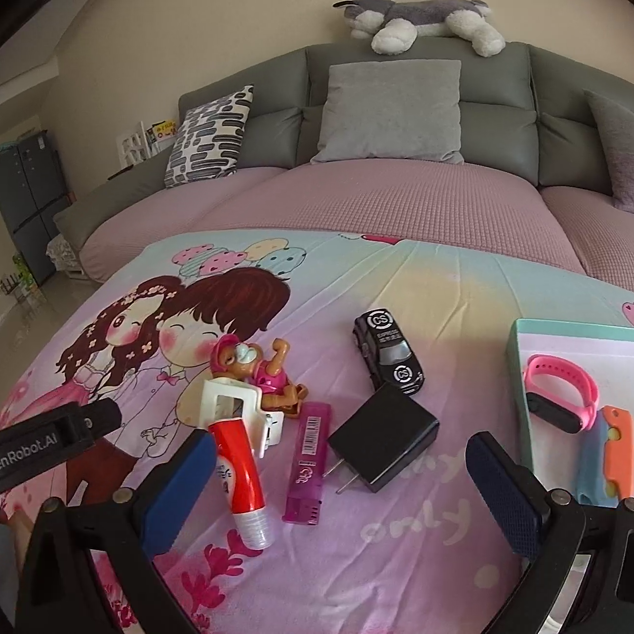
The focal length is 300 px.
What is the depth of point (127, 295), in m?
0.336
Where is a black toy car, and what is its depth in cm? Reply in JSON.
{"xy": [389, 358], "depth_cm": 19.4}
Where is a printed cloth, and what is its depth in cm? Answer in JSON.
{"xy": [410, 551], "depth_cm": 12.8}
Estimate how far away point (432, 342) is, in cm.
22.3
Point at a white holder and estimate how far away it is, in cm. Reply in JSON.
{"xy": [235, 405], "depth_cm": 16.7}
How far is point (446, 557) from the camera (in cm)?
12.1
